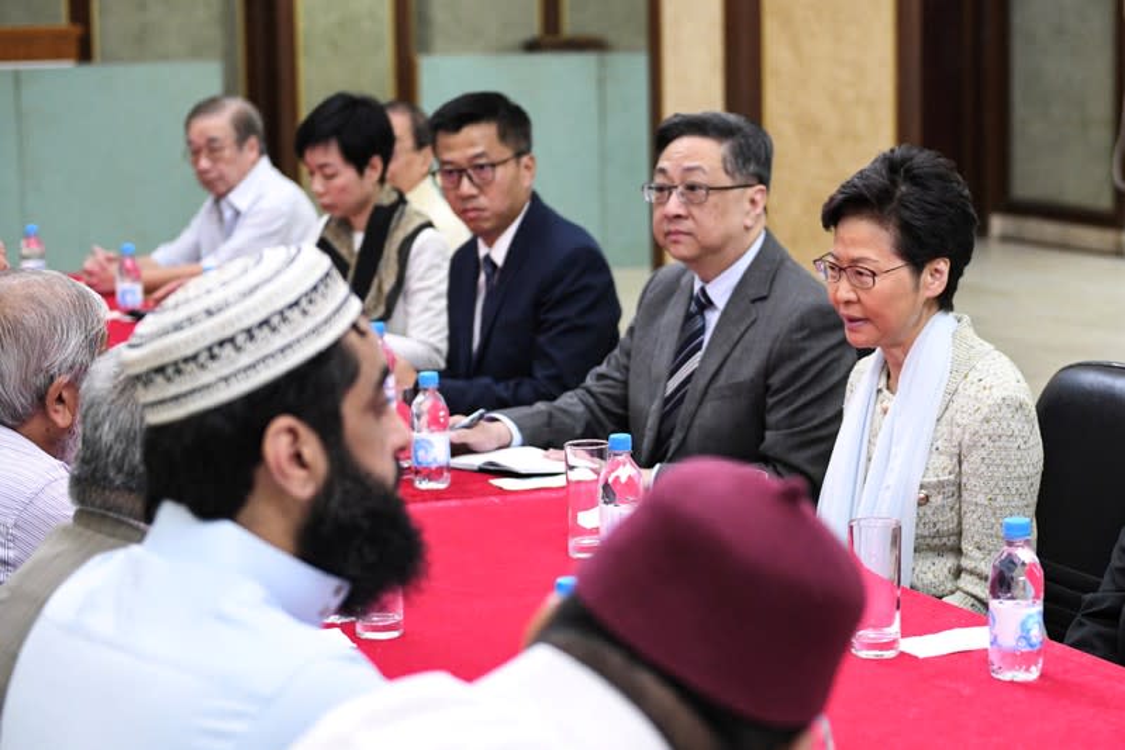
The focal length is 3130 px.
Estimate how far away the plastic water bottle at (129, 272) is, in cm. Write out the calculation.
Edges: (129, 242), (129, 311)
Physical size ≈ 25.1 cm
Size in the image = 311 - 242 = 69 px
Depth = focal length × physical size / size in the image = 3130 × 25.1 / 69 = 1138.6 cm
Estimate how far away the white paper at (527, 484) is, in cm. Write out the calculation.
Edges: (490, 484), (565, 480)
Physical size ≈ 15.6 cm
Size in the image = √((565 - 490)² + (484 - 480)²) = 75 px
Depth = focal length × physical size / size in the image = 3130 × 15.6 / 75 = 651.0 cm
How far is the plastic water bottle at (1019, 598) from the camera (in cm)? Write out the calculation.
Edges: (1013, 516), (1017, 682)
Physical size ≈ 21.9 cm
Size in the image = √((1017 - 1013)² + (682 - 516)²) = 166 px
Depth = focal length × physical size / size in the image = 3130 × 21.9 / 166 = 412.9 cm
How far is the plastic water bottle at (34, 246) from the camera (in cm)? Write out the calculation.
Edges: (33, 224), (32, 269)
Physical size ≈ 18.2 cm
Size in the image = √((33 - 32)² + (269 - 224)²) = 45 px
Depth = focal length × physical size / size in the image = 3130 × 18.2 / 45 = 1265.9 cm
